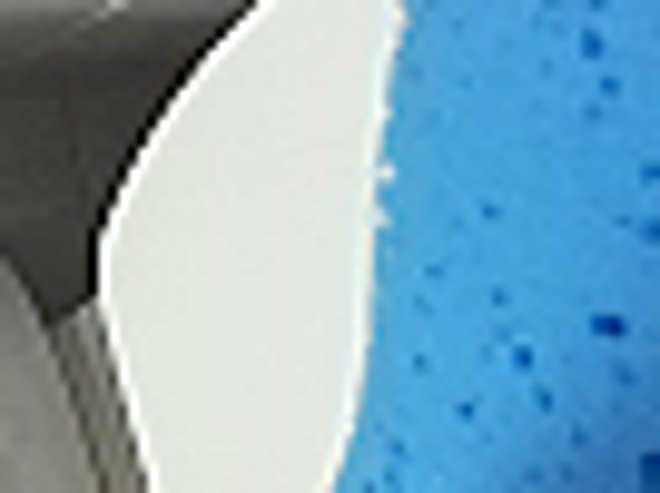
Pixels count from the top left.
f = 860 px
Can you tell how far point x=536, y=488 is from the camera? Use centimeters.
11.5

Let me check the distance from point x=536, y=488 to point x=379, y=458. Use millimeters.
33

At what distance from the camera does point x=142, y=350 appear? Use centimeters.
37.7

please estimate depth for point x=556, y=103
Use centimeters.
10.5

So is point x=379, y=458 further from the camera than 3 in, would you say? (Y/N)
Y

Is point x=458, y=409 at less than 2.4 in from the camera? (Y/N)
N

